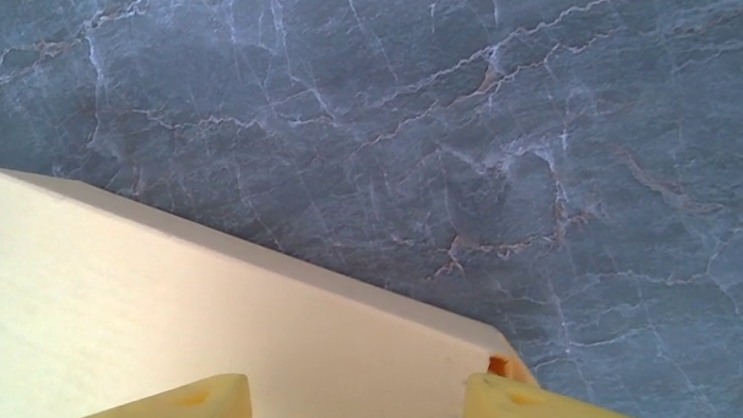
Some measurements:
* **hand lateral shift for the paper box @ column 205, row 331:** left by 4 centimeters
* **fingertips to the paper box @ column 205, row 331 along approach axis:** 2 centimeters
